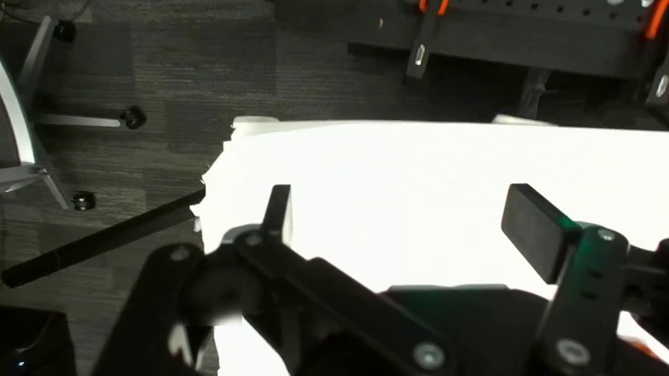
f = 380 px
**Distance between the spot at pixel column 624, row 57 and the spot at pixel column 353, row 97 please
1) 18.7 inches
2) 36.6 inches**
2

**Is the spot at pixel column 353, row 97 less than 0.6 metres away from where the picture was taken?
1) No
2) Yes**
1

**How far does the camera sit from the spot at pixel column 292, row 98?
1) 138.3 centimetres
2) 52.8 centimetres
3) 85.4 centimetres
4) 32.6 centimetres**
1

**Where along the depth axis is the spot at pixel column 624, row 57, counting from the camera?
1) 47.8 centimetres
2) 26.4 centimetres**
1

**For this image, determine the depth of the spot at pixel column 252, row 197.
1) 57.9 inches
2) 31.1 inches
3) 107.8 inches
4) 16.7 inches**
4

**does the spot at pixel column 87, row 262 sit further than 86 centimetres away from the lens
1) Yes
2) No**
1

